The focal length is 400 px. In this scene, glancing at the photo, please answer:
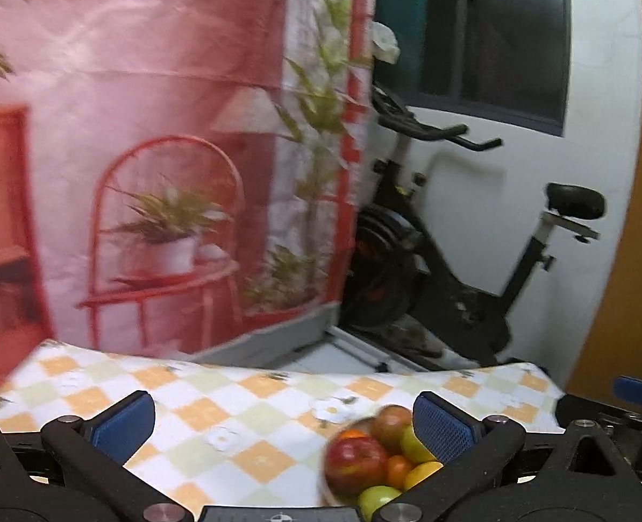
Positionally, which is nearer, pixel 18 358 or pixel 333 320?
pixel 18 358

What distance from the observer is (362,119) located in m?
1.222

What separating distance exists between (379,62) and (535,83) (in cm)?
68.3

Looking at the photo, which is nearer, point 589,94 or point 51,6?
point 51,6

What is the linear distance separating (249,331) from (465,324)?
67.7cm

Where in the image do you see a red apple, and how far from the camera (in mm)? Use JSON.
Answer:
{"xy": [354, 460], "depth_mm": 334}

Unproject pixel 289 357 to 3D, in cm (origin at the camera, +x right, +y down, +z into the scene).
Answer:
(-10.5, 32.7, 134.2)

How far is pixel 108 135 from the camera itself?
2.178ft

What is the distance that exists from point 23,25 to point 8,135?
0.666 feet

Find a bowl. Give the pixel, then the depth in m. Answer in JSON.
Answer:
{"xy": [327, 480], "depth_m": 0.341}

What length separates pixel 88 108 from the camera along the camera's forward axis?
2.019 feet

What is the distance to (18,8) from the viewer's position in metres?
0.437

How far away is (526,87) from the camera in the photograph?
4.155 ft

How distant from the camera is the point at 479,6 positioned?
130.9 centimetres

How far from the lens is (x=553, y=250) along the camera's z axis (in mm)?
1235

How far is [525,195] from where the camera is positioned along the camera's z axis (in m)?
1.270

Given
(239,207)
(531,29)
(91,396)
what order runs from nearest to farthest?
(91,396)
(239,207)
(531,29)

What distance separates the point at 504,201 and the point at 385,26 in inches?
38.54

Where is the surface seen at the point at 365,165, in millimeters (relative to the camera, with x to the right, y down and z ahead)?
(159, -335, 1384)
